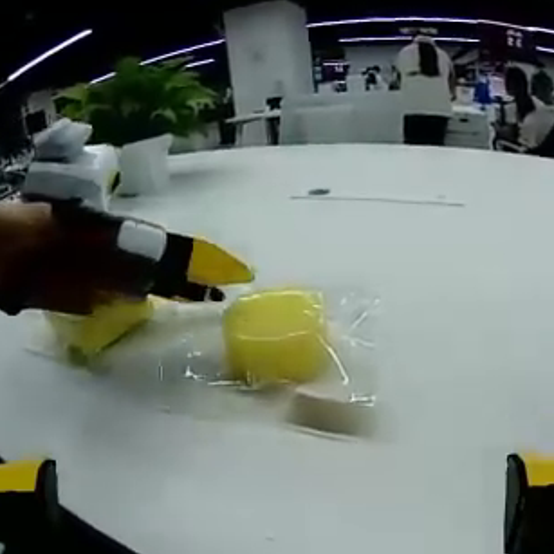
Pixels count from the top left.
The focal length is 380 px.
**Question:** Teleop here, how wide is the yellow silicone block at (273, 327) so I can set the jaws?
**Answer:** about 0.067 meters

**Question:** How far from the green plant at (145, 101) is the yellow silicone block at (273, 327)?
**Answer:** about 0.698 meters

**Question:** From this vantage point, how far off is the yellow silicone block at (273, 327)?
**Answer:** about 0.250 meters

**Question:** what is distance of the green plant at (145, 101) to the camera
**Answer:** about 0.707 meters

